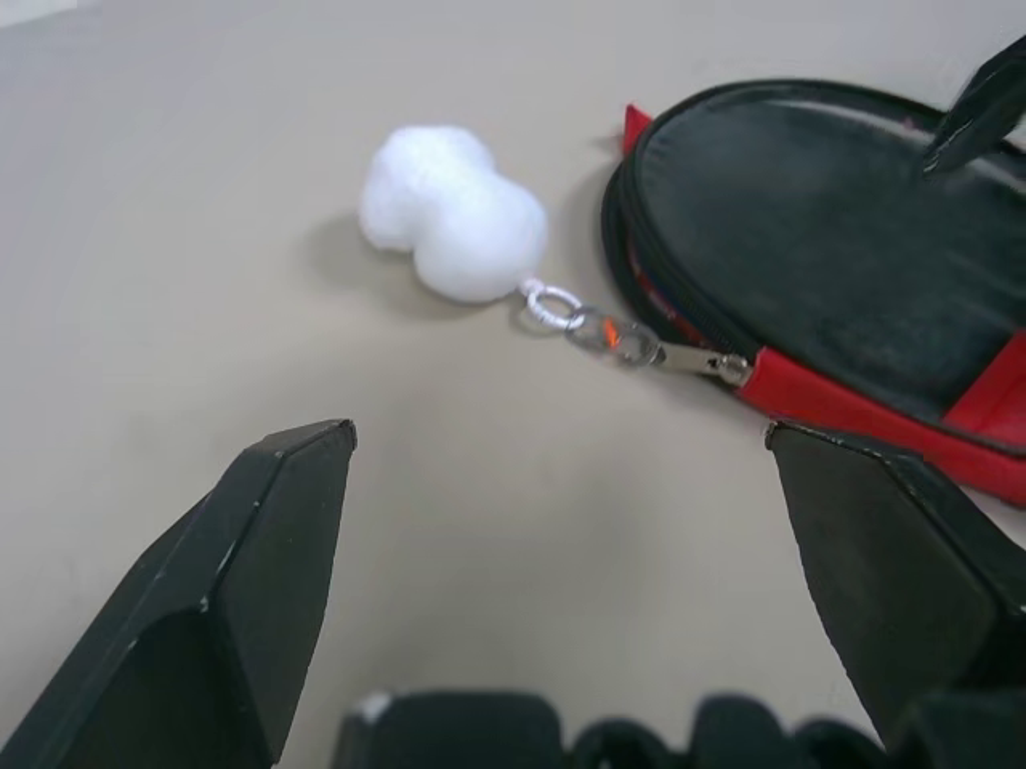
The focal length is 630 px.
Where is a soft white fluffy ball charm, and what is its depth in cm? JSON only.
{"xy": [440, 204], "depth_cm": 17.4}
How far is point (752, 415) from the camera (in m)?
0.178
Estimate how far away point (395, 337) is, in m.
0.180
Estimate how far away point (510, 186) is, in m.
0.185
